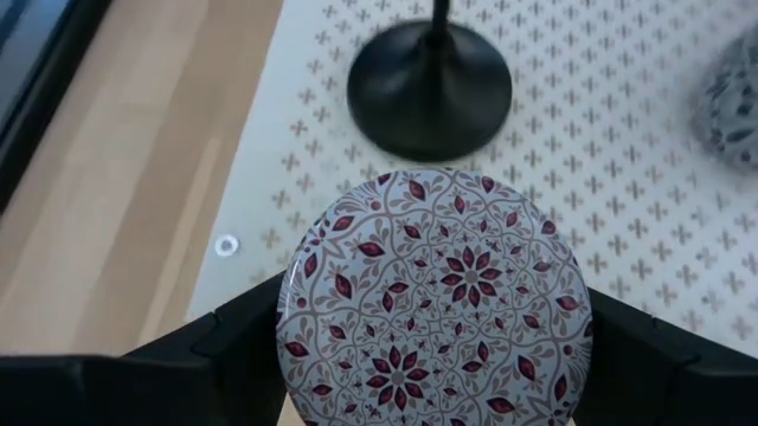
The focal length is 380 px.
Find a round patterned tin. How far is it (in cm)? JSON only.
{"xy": [435, 315], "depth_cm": 7.1}
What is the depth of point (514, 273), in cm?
7.3
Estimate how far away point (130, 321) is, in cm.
29.0
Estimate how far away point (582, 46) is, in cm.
18.0
